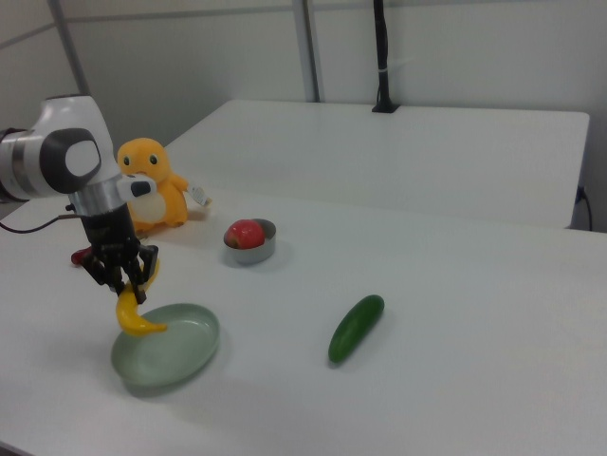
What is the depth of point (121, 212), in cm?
92.7
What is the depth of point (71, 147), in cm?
79.3
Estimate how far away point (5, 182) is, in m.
0.794
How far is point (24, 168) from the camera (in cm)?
77.7
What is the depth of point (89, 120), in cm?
85.8
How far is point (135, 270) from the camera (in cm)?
97.3
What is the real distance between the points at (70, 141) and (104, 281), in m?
0.282
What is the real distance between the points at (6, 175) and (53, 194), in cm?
6.6
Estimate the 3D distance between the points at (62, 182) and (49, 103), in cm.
13.5
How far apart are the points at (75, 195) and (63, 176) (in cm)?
10.6
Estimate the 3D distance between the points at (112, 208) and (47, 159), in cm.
16.2
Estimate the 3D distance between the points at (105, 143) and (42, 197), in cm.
13.0
